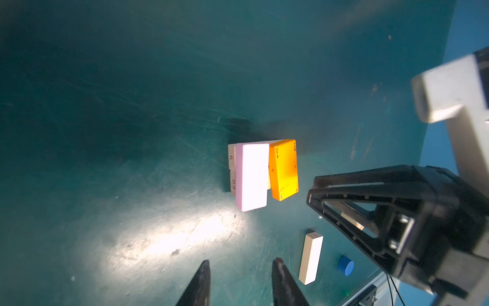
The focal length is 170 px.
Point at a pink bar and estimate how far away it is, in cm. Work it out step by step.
Pixel: (252, 153)
Opposite edges: (249, 210), (252, 143)
Apparent size = √((252 − 249)² + (210 − 143)²) = 67 px
Real size ≈ 6.0 cm
Depth = focal length × real size / apparent size = 170 × 6.0 / 67 = 15.2 cm
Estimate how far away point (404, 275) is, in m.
0.11
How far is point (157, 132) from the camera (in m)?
0.14
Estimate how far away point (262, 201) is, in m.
0.17
